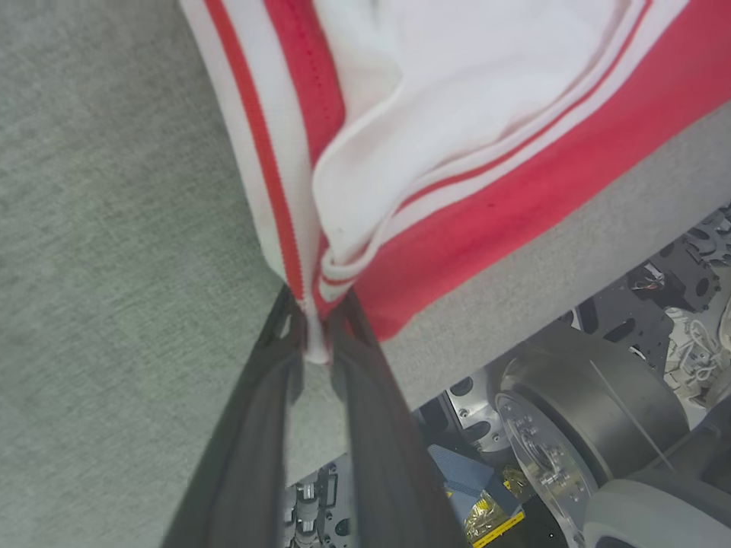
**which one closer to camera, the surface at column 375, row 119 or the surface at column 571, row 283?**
The surface at column 375, row 119.

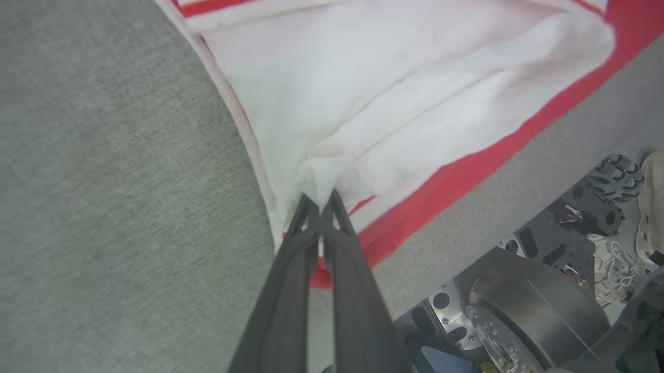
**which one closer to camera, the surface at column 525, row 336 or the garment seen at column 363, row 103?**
The garment seen at column 363, row 103.

